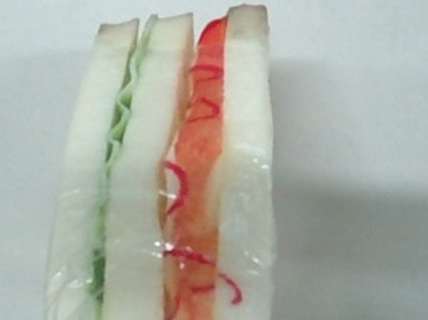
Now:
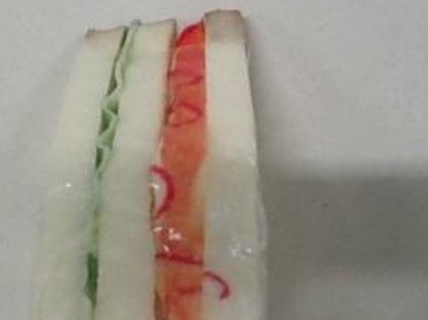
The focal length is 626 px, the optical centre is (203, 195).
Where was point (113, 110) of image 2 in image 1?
moved
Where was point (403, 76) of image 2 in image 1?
out of view
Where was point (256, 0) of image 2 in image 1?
[376, 111]
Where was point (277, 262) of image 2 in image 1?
[371, 314]
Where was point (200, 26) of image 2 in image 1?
moved
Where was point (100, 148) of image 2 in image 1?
moved
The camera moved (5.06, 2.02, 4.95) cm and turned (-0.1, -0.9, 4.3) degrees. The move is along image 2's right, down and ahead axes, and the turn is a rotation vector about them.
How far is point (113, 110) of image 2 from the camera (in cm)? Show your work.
Same point in image 1: it moved, so can't triangulate
Estimated depth ≈ 16.4 cm
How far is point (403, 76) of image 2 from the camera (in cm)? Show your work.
Same point in image 1: out of view, so can't triangulate
Estimated depth ≈ 18.4 cm
